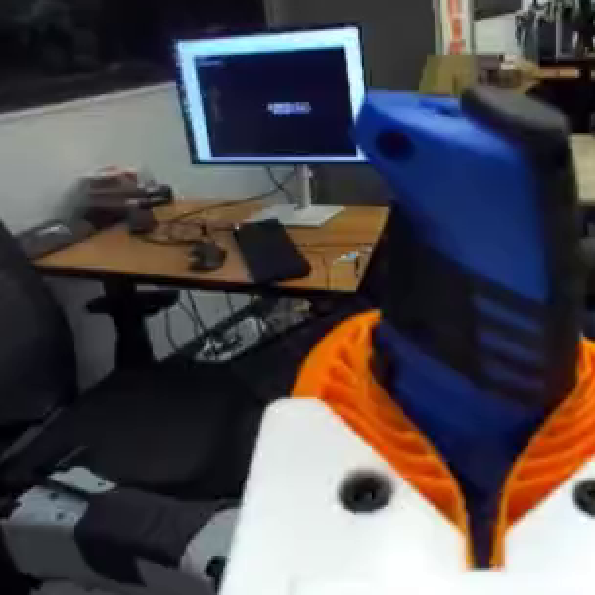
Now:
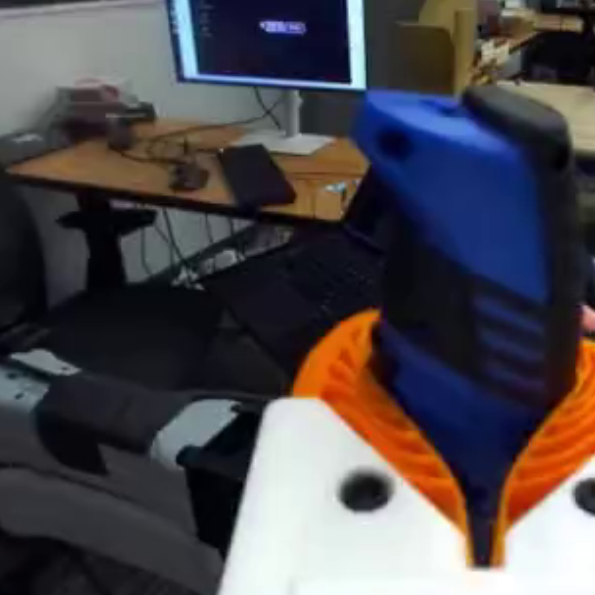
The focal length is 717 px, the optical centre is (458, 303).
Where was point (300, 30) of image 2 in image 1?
[306, 109]
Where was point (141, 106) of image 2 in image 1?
[160, 189]
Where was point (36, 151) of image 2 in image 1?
[62, 242]
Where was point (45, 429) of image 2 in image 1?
[86, 546]
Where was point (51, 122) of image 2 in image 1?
[75, 212]
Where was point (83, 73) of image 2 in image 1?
[102, 163]
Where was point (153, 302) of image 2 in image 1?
[179, 381]
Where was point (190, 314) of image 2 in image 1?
[214, 395]
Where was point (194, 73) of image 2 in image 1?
[208, 156]
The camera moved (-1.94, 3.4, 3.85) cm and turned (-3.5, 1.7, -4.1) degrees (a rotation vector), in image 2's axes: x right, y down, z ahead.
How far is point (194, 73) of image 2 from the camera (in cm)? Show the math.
In image 1: (208, 156)
Lens distortion: small
With the camera's turn undone = (208, 156) rotated by (3.5, -1.7, 4.1) degrees = (193, 89)
Disparity in y = 89 − 73 = 16 px
Pixels from centre = 89 − 303 = -214 px
Depth = (focal length × move down − pixels from centre × move ahead) ÷ disparity = (717 × 3.4 − (-214) × 3.85) ÷ 16 = (2437.8 − (-823.9)) ÷ 16 = 3261.7 ÷ 16 = 203.9 cm
